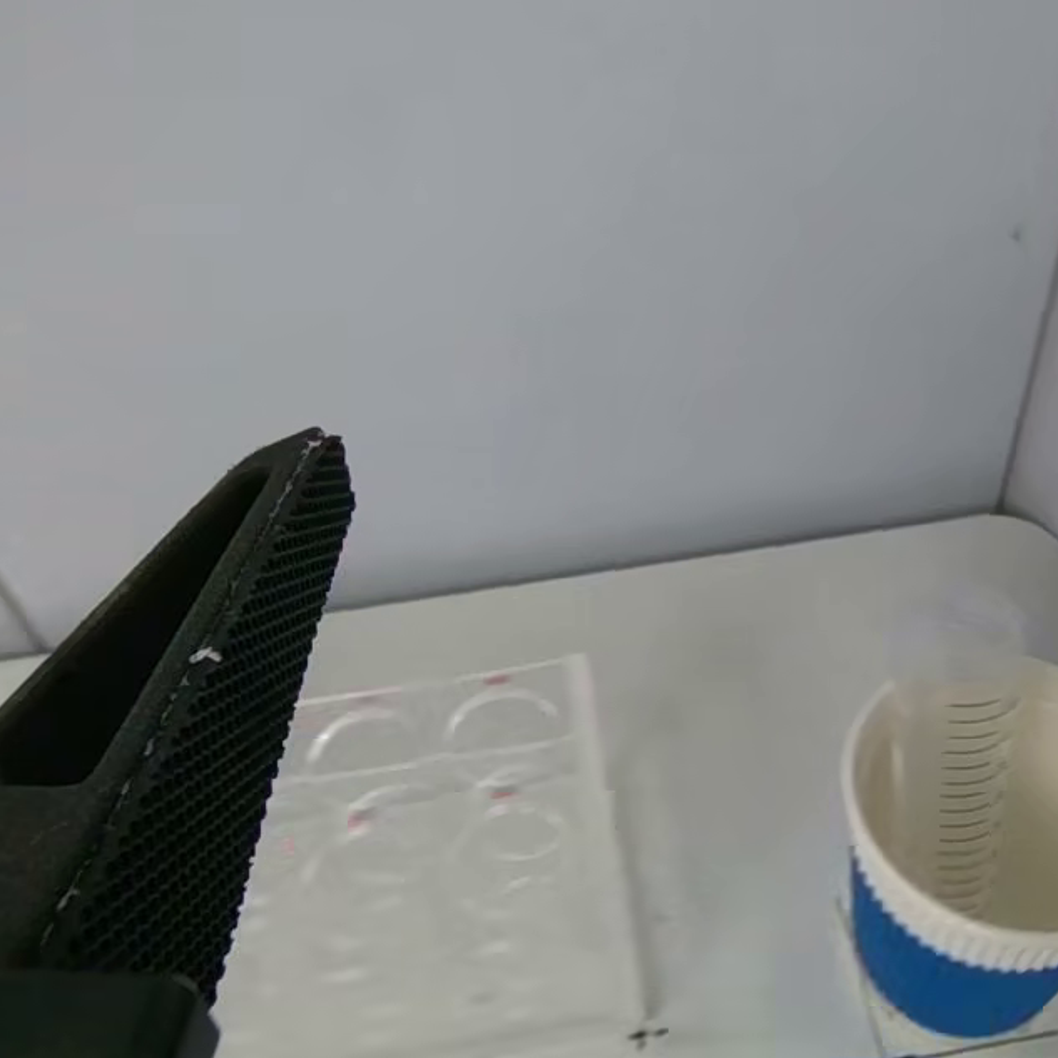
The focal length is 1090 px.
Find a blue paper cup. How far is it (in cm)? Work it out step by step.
Pixel: (1013, 804)
Edge pixels: (1003, 671), (1024, 1023)
Apparent span = √((1024 − 1003)² + (1023 − 671)²) = 353 px
True span ≈ 8.9 cm
Depth = focal length × true span ÷ apparent span = 1090 × 8.9 ÷ 353 = 27.5 cm
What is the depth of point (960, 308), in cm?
39.7
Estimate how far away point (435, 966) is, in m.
0.312
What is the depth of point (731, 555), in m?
0.438
